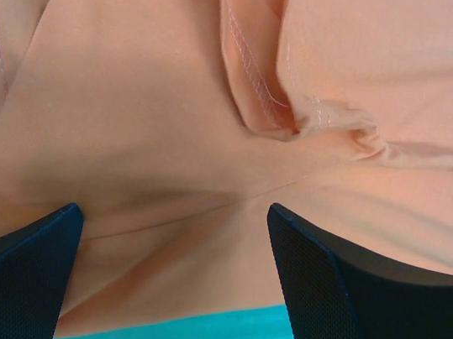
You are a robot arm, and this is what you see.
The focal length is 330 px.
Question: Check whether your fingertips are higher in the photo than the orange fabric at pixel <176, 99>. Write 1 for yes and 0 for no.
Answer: 0.

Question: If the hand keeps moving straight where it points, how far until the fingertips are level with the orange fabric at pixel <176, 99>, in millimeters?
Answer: Close to 40 millimeters.

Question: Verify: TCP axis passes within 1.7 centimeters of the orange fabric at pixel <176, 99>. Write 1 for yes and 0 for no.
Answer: 0

